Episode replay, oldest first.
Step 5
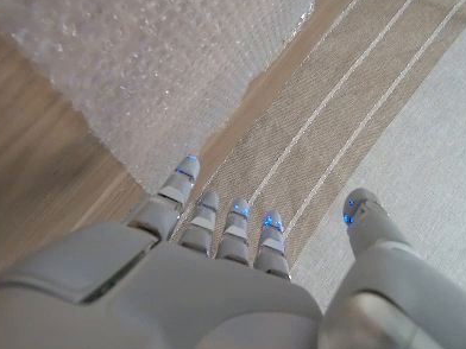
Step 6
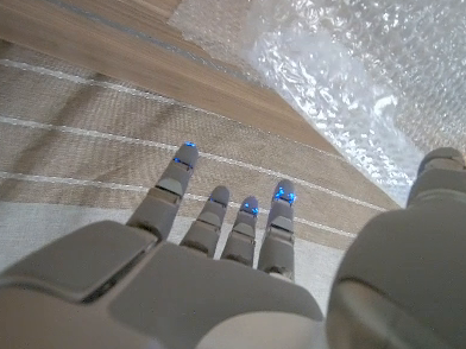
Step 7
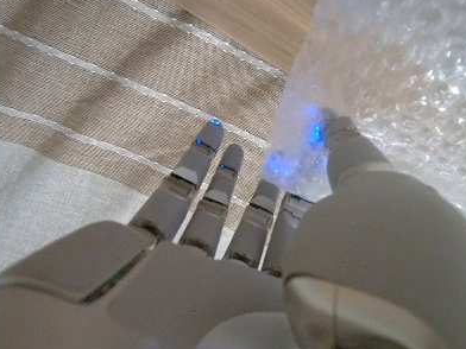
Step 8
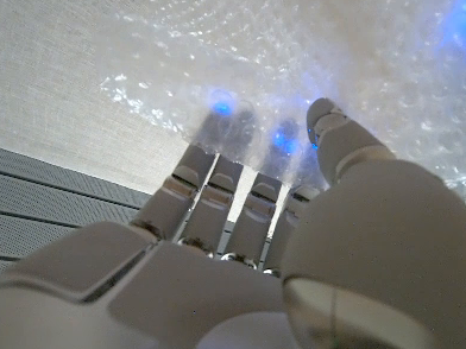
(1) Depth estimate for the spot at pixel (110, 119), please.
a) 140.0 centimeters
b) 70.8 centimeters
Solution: b
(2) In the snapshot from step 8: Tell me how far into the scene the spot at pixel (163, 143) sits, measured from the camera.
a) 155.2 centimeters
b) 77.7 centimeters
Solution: b
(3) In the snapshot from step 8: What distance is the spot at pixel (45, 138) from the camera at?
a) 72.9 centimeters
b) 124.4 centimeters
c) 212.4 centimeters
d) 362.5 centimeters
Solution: a
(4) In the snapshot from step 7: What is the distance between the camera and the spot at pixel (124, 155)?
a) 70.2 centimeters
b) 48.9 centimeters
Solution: b
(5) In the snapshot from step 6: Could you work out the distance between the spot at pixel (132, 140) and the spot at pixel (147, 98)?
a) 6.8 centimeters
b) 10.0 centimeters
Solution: b
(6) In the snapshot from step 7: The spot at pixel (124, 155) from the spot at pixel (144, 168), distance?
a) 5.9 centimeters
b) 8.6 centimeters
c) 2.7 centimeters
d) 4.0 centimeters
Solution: d
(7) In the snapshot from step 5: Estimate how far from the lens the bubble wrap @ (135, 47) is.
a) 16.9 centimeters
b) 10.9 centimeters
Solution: a
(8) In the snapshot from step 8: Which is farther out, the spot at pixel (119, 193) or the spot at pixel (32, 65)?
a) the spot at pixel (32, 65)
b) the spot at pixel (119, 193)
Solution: b
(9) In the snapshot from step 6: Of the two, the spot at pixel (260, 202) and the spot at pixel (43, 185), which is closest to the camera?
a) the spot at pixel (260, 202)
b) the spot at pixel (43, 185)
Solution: b
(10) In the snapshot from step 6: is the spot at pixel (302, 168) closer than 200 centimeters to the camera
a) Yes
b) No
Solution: a
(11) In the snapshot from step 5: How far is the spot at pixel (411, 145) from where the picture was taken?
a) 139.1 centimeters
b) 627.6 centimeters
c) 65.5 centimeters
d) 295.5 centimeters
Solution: c
